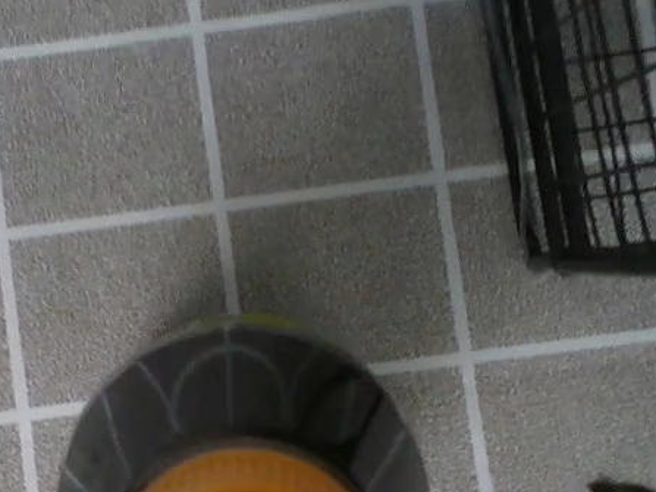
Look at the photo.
sensor-to-point at (643, 213) distance ... 11.2 in.
viewer distance to the point at (282, 287) ... 11.0 in.
depth at the point at (156, 188) ... 11.0 in.
measured distance the point at (188, 24) to the point at (282, 287) ... 2.3 in.
the point at (493, 22) ↔ the point at (643, 213) distance ... 2.0 in.
the point at (188, 24) depth ... 11.0 in.
d(the point at (373, 44), the point at (551, 246)) ... 2.2 in.
viewer distance to the point at (551, 246) ... 10.9 in.
